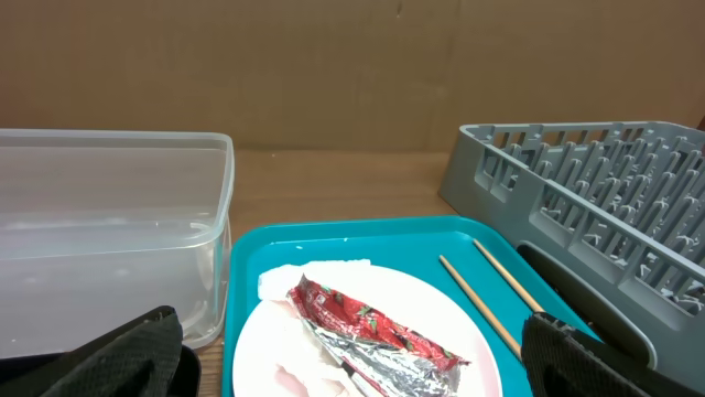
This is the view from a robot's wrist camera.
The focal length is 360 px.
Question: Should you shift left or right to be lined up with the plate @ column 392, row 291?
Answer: right

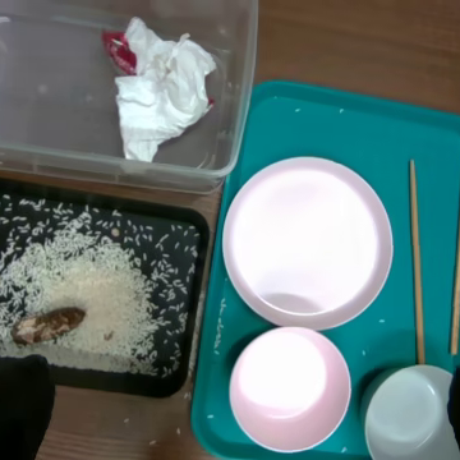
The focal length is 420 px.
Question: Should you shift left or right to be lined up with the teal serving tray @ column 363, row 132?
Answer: right

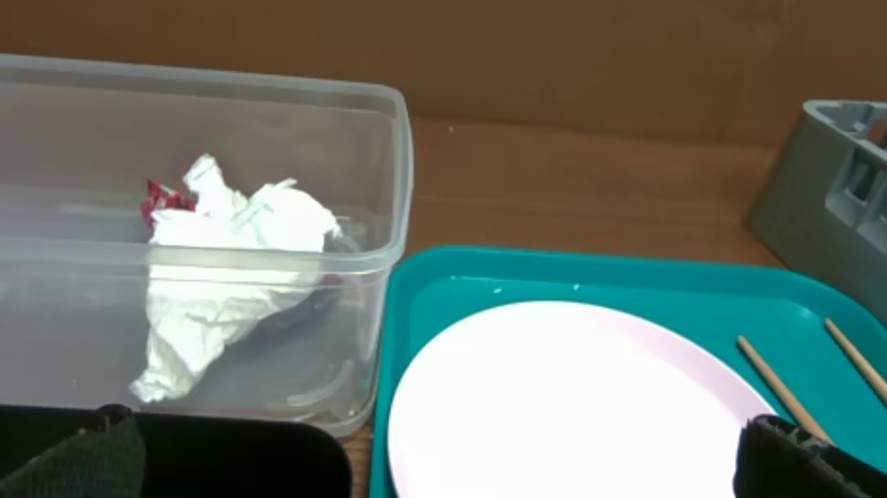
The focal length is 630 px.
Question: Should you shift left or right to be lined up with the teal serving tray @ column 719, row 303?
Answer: right

